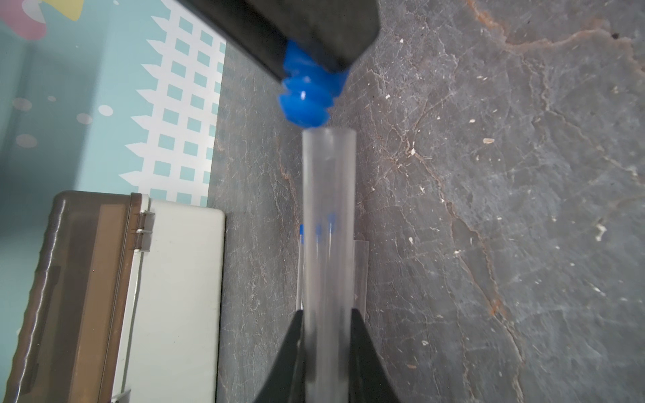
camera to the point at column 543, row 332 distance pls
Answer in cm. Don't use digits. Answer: thirteen centimetres
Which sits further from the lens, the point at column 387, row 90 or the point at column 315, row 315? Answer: the point at column 387, row 90
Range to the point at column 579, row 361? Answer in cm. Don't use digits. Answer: twelve centimetres
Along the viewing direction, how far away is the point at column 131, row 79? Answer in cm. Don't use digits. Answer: forty-nine centimetres
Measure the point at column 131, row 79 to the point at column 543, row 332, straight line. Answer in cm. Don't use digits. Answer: seventy-three centimetres
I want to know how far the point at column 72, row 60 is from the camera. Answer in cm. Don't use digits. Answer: forty-three centimetres
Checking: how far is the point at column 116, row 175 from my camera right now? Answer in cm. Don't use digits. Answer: forty-six centimetres
